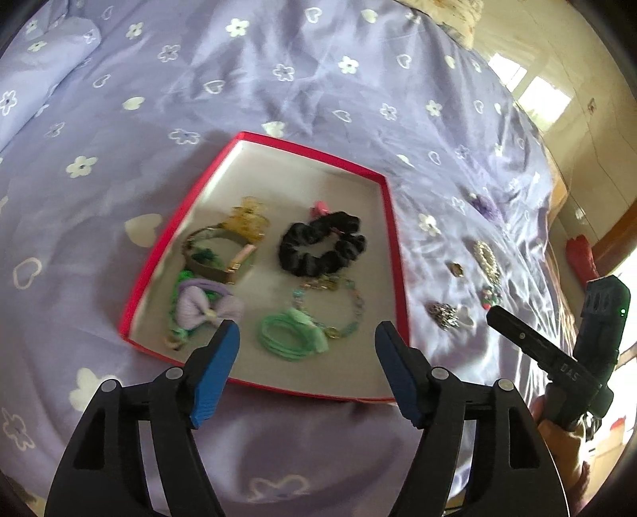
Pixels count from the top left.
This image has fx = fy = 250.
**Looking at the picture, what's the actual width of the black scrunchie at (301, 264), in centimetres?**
~5.4 centimetres

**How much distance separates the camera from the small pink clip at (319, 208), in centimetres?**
~25.8 centimetres

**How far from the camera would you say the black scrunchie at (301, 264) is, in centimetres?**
~21.1 centimetres

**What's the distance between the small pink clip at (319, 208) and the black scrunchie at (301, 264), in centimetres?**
~7.7 centimetres

